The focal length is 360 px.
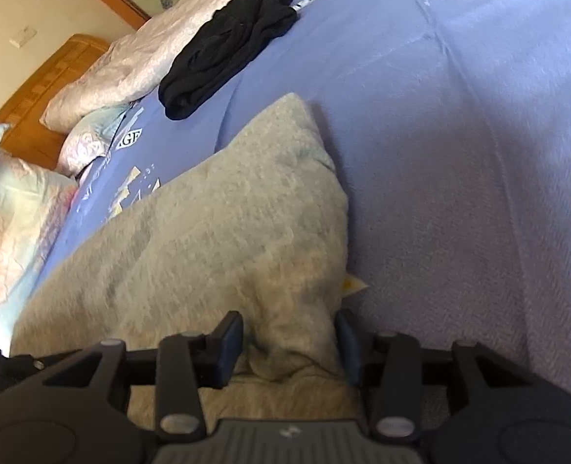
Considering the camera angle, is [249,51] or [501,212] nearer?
[501,212]

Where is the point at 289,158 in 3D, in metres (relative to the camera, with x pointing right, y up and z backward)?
(0.002, 0.040, -0.196)

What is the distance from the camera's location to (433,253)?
6.82 inches

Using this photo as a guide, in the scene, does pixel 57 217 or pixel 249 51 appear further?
pixel 57 217

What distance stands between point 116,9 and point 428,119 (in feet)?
8.77

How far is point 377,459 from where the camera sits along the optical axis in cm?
4.8

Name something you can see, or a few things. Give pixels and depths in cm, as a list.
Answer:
- wooden headboard (50, 75): 148.2 cm

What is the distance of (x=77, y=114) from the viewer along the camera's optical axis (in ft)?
3.84

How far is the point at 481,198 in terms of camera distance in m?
0.17

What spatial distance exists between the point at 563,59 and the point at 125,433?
0.28 m

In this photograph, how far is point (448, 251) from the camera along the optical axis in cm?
16.9

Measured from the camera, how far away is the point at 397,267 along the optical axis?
18.4 centimetres

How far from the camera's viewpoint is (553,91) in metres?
0.16

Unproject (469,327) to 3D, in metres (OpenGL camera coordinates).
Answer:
(0.079, -0.041, -0.141)

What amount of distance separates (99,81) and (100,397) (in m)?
1.38

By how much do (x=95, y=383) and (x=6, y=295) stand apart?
908mm

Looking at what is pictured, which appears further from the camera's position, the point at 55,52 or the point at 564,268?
the point at 55,52

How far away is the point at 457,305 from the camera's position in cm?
15.1
